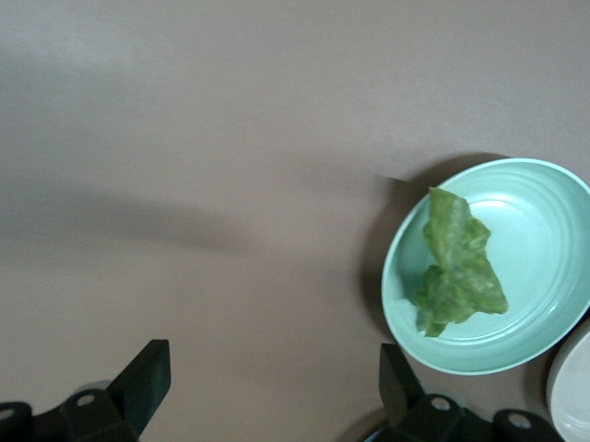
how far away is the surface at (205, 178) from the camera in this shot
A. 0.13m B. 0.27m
B
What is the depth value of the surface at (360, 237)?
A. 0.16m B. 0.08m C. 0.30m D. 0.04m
C
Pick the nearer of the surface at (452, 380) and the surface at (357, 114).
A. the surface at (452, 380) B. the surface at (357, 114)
B
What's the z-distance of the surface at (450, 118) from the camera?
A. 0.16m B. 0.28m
B
